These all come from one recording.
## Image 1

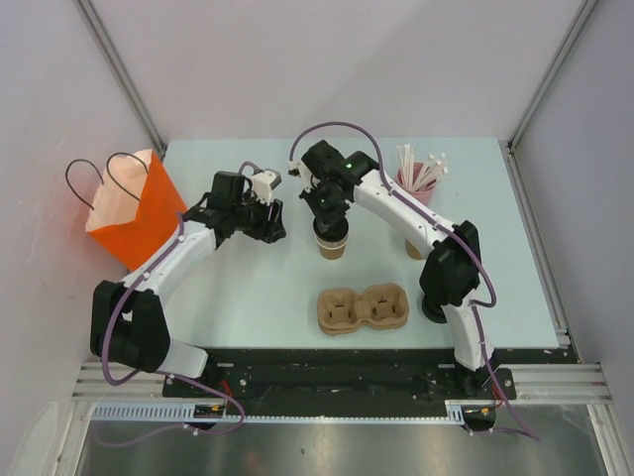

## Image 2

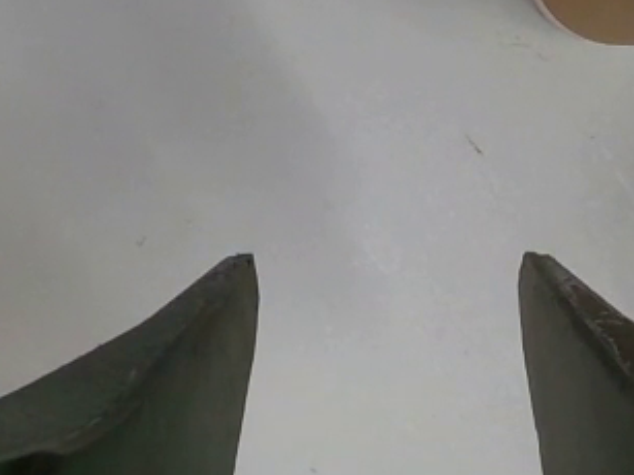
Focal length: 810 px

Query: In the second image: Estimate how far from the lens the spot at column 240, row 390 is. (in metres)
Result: 0.143 metres, roughly.
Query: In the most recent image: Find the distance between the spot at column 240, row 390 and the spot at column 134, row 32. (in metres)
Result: Estimated: 0.154 metres.
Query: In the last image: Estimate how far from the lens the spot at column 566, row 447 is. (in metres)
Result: The spot at column 566, row 447 sits about 0.115 metres away.
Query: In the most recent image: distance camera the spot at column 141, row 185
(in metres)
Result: About 0.265 metres from the camera.
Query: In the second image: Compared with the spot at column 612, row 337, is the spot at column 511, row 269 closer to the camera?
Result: No.
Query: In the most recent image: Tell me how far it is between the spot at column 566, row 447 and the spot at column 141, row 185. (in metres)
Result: About 0.183 metres apart.
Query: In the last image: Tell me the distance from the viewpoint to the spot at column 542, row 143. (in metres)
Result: It's about 0.279 metres away.
